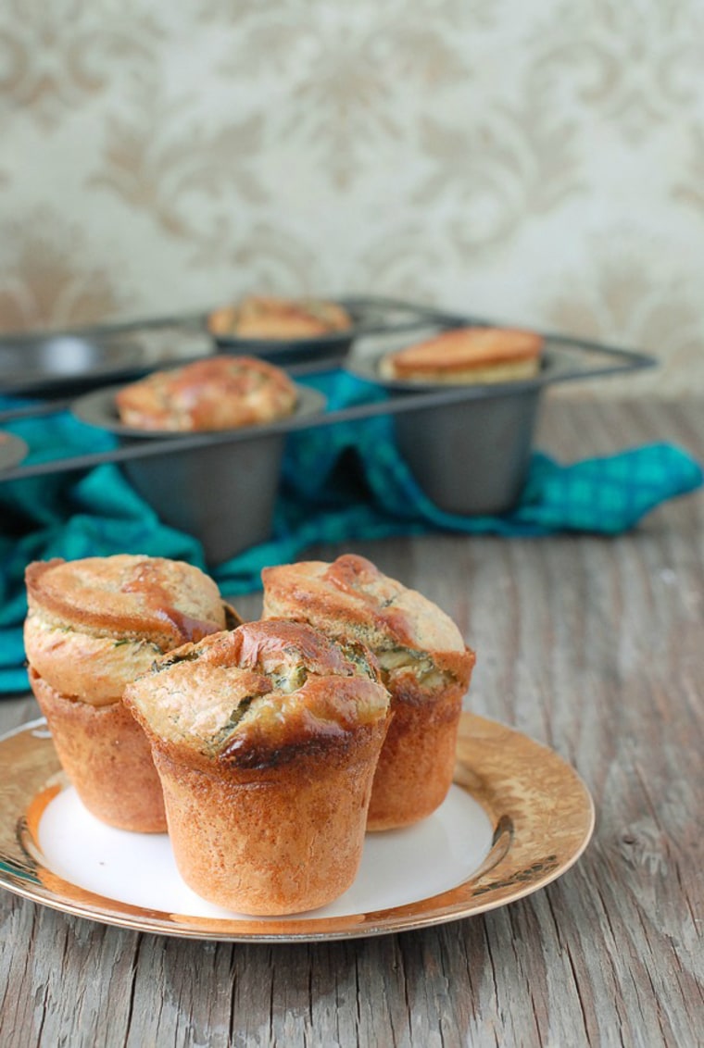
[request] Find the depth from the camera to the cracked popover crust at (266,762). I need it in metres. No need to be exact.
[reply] About 0.50 metres.
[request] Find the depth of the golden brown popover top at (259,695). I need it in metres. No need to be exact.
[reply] About 0.50 metres.
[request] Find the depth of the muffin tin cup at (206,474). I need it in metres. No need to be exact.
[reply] About 0.84 metres.
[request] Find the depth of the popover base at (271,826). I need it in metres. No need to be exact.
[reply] About 0.51 metres.
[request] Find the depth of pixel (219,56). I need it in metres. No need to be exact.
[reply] About 1.17 metres.
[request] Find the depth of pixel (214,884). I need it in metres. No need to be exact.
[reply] About 0.52 metres.
